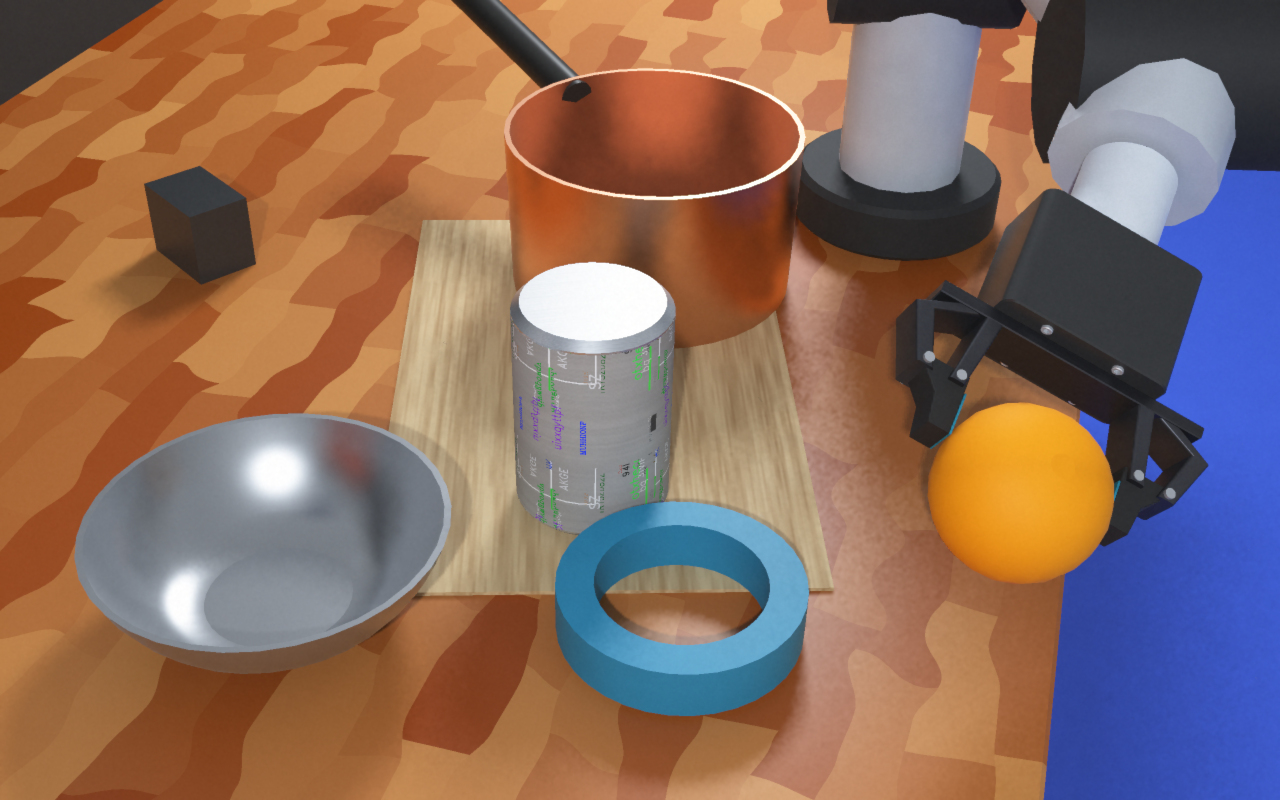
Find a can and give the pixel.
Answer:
[591, 392]

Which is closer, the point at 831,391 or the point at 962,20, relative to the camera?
the point at 831,391

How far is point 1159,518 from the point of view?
2.019 meters

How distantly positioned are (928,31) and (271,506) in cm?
45.8

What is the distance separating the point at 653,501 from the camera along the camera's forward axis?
70.7cm

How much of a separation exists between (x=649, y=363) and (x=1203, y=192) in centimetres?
26.0

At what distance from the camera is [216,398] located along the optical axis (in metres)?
0.794

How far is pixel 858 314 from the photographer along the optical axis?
0.875m

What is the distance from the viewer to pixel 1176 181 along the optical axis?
0.666 m

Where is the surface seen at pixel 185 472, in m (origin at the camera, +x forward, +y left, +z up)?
(0.685, 0.207, -0.033)

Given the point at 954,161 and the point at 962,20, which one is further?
the point at 954,161

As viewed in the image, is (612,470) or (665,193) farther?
(665,193)

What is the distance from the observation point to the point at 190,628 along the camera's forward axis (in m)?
0.644

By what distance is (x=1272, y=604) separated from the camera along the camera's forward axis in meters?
1.886

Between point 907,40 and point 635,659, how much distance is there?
438mm

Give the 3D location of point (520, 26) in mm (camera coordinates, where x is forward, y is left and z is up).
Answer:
(939, 75, 234)

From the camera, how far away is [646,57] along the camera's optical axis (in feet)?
3.863

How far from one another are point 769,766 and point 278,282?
0.451 metres
